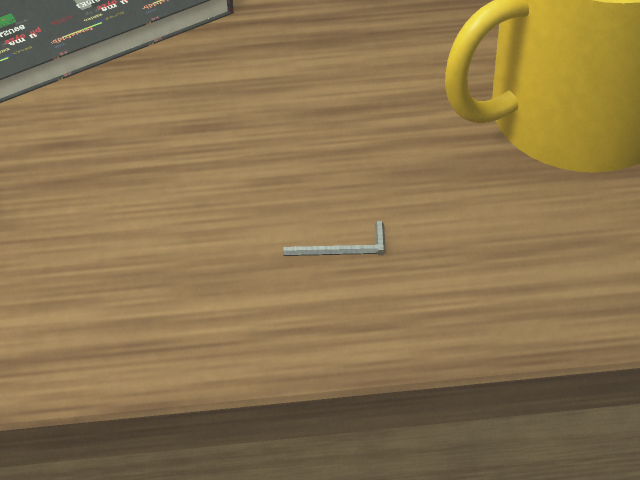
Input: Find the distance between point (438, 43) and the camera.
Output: About 29.1 in.
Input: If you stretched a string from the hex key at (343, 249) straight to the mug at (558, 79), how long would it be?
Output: About 4.7 in.
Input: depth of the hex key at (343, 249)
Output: About 25.3 in.
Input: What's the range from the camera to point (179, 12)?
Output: About 29.2 in.
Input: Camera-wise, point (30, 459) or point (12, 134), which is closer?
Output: Point (30, 459).
